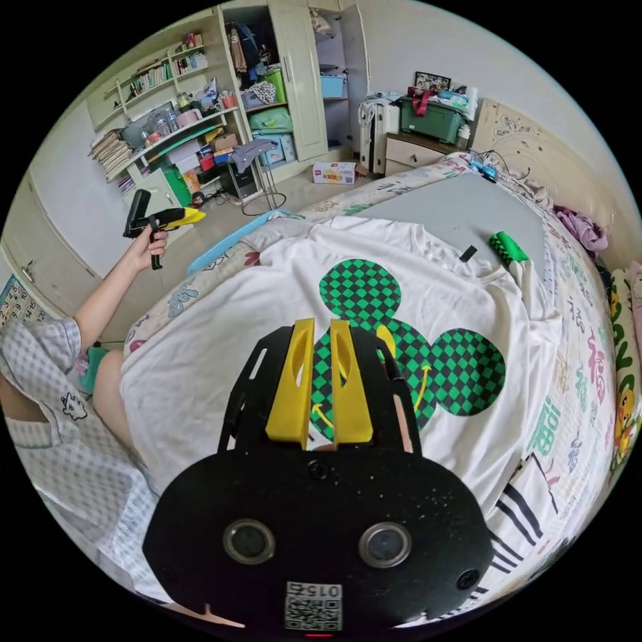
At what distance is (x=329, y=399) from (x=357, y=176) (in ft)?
7.930

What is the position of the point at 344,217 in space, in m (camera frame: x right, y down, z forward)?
(0.067, -0.272, 0.425)

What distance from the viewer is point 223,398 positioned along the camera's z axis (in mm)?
266

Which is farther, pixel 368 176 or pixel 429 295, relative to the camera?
pixel 368 176

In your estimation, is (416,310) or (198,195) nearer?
(416,310)

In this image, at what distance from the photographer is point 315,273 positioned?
14.21 inches

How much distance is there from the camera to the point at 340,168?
160.2cm

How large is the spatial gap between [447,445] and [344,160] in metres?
3.326

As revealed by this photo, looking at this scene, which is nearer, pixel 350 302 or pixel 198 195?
pixel 350 302

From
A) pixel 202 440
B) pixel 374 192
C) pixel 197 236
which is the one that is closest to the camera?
pixel 202 440

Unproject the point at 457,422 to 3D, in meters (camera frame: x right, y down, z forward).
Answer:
(0.212, 0.146, 0.216)

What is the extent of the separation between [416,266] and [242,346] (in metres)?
0.373

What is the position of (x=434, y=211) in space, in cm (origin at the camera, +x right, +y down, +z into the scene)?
(36.8, -36.0, 46.2)

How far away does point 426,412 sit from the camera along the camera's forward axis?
0.230m

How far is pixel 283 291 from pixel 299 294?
0.032m

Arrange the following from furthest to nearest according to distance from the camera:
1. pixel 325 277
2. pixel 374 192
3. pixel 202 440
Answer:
pixel 374 192 > pixel 325 277 > pixel 202 440

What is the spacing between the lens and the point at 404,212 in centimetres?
45.3

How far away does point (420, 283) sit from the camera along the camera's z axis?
33.1 cm

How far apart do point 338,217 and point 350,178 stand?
1846mm

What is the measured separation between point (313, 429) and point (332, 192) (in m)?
2.106

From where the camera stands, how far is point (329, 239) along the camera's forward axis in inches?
15.69

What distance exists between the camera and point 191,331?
0.327 m

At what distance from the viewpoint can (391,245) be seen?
378mm
